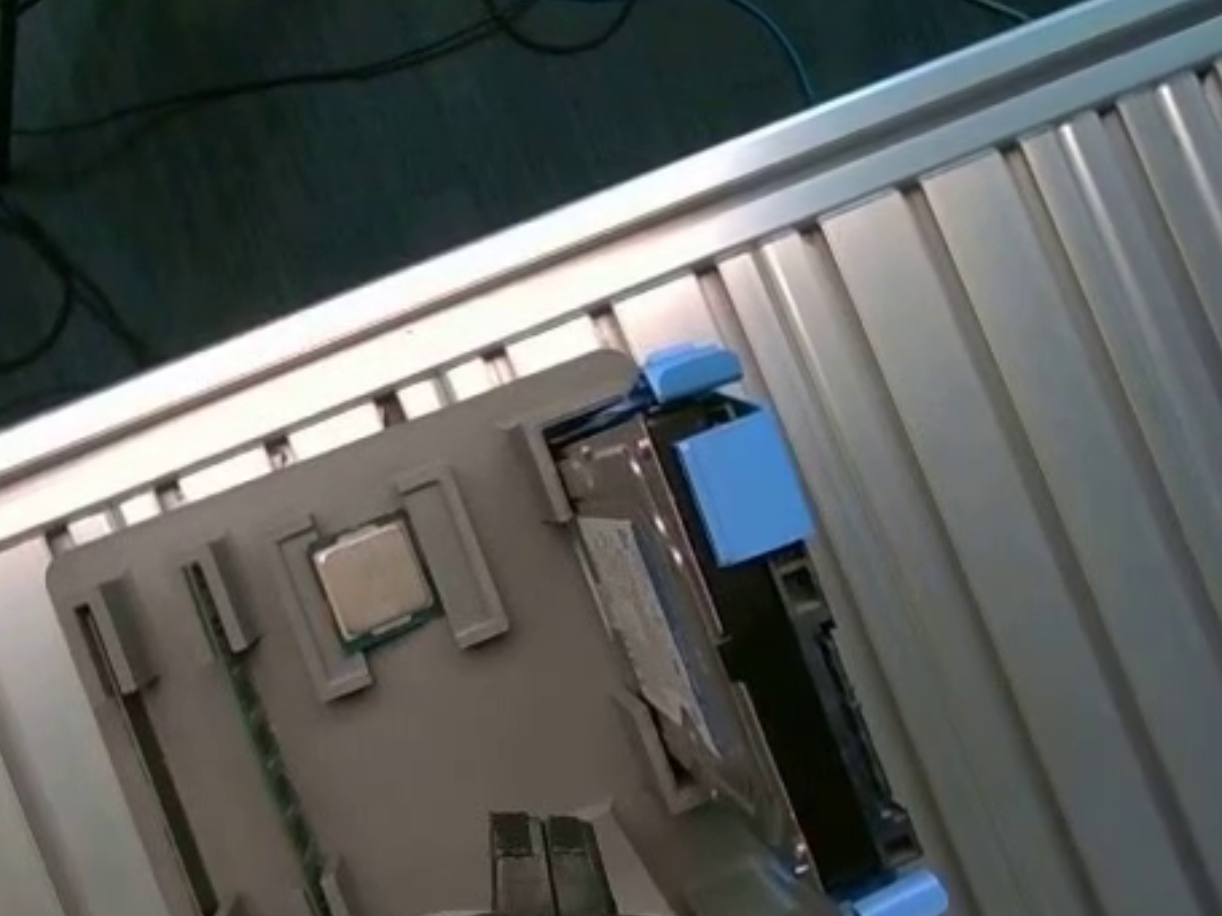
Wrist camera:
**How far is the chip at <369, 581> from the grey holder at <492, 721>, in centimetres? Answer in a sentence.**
distance from the chip at <369, 581> to the grey holder at <492, 721> is roughly 6.2 cm

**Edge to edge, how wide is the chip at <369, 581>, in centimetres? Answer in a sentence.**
To fit around the chip at <369, 581>, the fingers should spread 3.3 cm.

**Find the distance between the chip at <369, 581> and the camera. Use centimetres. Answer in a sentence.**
Measured from the camera, the chip at <369, 581> is 34.2 cm away.

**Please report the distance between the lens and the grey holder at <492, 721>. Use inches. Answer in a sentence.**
Looking through the camera, the grey holder at <492, 721> is about 13.8 in away.

